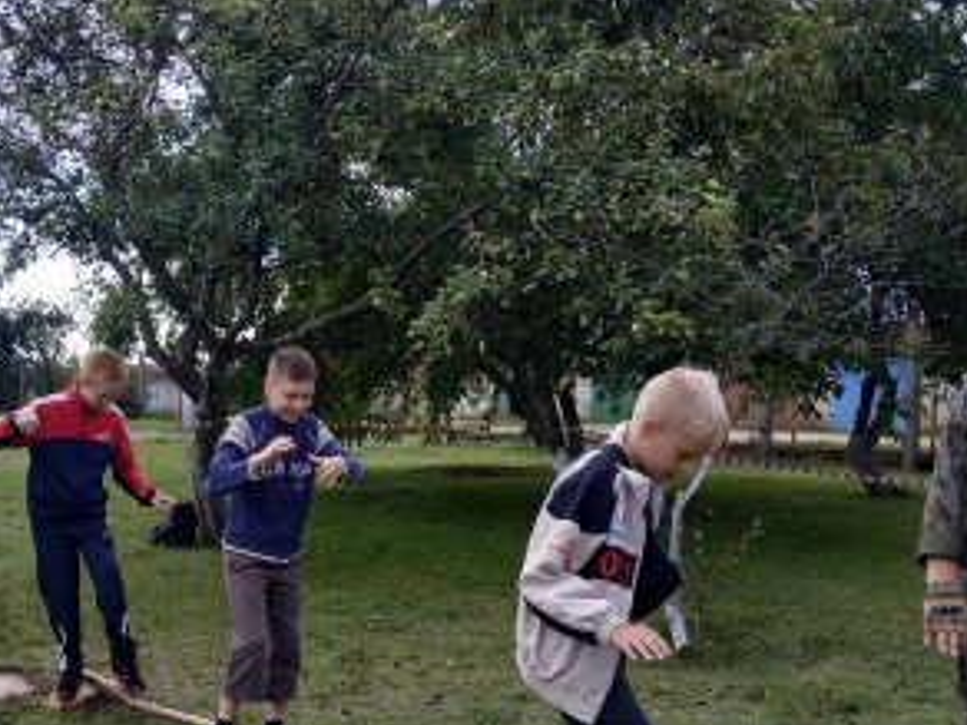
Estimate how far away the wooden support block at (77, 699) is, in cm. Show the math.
Endpoints: (45, 700), (96, 692)
Real span ~ 28.0 cm
Span in the image = sqrt((96 - 45)**2 + (700 - 692)**2) = 52 px
Focal length ~ 1260 px
Depth = focal length * real span / span in the image = 1260 * 28.0 / 52 = 678.5 cm
